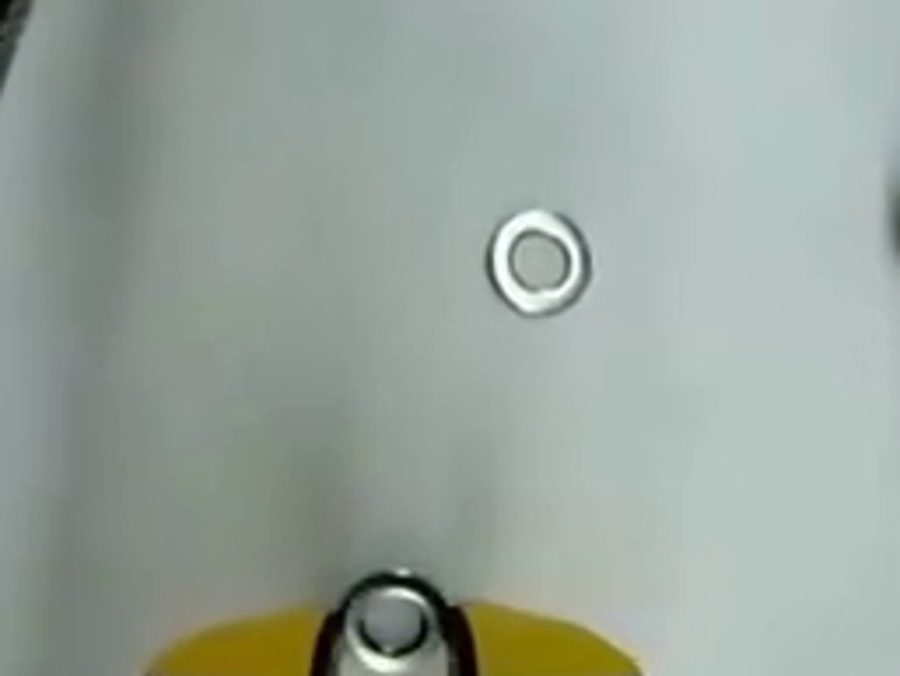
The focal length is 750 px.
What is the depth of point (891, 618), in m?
0.119
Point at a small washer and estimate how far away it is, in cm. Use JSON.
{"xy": [541, 267], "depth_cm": 13.5}
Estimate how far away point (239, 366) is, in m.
0.133
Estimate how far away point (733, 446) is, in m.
0.128
